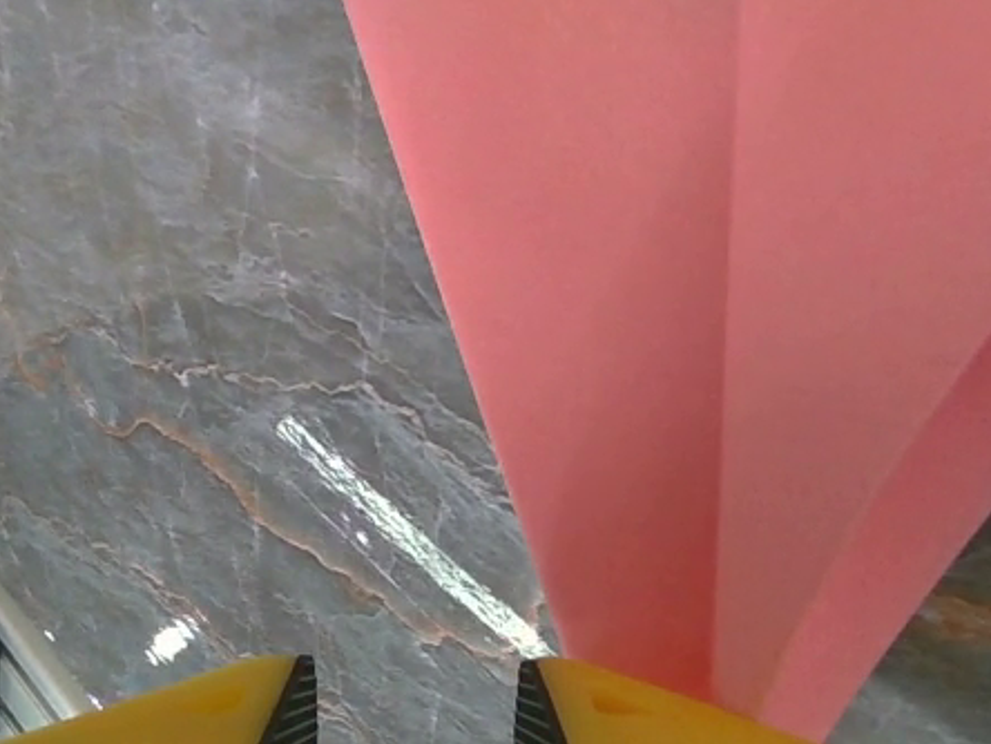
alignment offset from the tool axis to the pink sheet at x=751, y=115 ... 3.4 centimeters right, 5.7 centimeters up.
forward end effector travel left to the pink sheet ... 2.2 centimeters.
